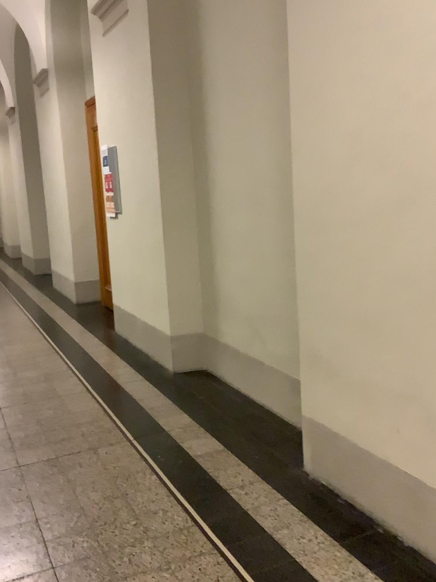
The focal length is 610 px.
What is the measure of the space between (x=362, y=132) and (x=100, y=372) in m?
3.15

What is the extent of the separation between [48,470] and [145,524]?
78 cm

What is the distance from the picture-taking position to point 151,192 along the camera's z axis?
4717mm

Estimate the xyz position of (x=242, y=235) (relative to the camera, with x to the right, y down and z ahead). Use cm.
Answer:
(16, -36, 396)

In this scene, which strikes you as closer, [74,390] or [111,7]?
[74,390]

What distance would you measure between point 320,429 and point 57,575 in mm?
1311

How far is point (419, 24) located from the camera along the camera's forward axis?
2.01m

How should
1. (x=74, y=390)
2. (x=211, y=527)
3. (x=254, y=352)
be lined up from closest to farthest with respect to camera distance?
(x=211, y=527), (x=254, y=352), (x=74, y=390)

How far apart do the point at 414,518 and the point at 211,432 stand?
144 centimetres

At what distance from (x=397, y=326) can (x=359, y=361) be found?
0.30m

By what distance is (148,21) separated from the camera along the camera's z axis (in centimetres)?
442

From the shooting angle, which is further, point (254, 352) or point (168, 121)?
point (168, 121)

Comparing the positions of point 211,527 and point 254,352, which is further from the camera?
point 254,352

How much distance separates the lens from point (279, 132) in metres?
3.44

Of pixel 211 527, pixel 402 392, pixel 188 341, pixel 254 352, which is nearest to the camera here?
pixel 402 392

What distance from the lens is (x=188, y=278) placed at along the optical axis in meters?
4.62

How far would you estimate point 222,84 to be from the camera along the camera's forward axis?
13.1 ft

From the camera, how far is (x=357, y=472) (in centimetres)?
269

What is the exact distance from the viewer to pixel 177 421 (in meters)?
3.78

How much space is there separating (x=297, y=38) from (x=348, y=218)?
2.78 ft

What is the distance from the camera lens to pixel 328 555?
2.38 meters

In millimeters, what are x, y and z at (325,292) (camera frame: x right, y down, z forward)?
(483, 8, 2755)

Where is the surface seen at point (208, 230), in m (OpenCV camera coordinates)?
(-0.07, -0.45, 4.46)
